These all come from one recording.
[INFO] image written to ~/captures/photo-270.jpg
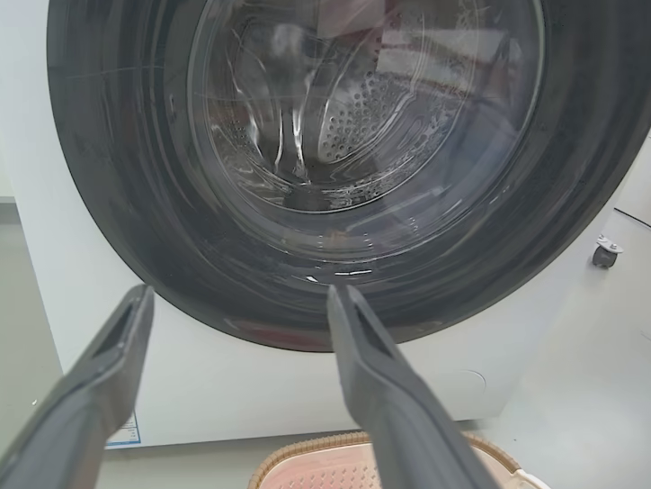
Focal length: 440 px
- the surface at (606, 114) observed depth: 42 centimeters
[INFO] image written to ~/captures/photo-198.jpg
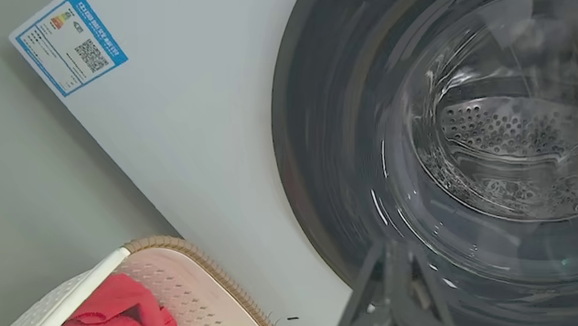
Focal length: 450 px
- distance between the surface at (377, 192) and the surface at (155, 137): 24 centimeters
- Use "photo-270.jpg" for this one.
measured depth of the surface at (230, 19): 33 centimeters
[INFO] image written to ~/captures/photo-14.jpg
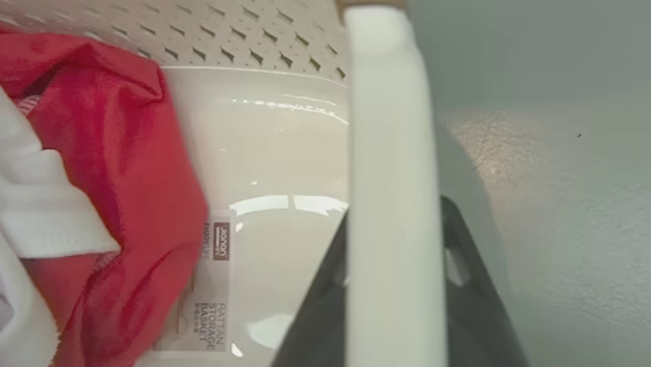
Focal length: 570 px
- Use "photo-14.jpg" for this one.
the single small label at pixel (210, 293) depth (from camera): 23 centimeters
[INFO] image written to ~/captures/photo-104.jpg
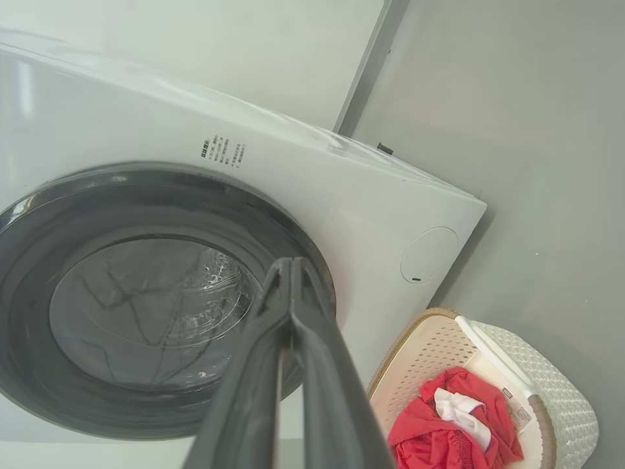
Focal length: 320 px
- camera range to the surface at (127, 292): 48 centimeters
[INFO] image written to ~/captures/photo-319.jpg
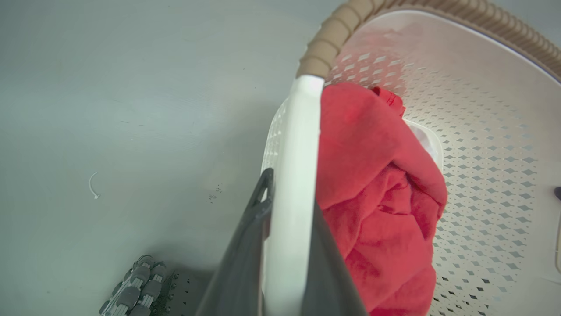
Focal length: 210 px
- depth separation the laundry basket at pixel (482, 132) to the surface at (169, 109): 13 centimeters
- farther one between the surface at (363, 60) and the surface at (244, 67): the surface at (244, 67)
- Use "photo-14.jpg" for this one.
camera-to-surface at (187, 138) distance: 24 centimeters
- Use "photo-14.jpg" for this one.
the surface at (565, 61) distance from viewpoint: 21 centimeters
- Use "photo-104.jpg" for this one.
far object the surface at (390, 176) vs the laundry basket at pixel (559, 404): the surface at (390, 176)
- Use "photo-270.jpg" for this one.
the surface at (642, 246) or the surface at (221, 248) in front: the surface at (221, 248)
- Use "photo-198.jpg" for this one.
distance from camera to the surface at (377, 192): 44 centimeters
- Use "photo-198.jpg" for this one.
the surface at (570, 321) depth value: 42 centimeters
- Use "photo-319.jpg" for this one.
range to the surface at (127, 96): 32 centimeters
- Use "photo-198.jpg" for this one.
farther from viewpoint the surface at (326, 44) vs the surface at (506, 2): the surface at (326, 44)
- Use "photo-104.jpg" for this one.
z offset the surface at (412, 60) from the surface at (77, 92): 58 centimeters
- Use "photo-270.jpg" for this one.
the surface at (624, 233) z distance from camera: 156 centimeters
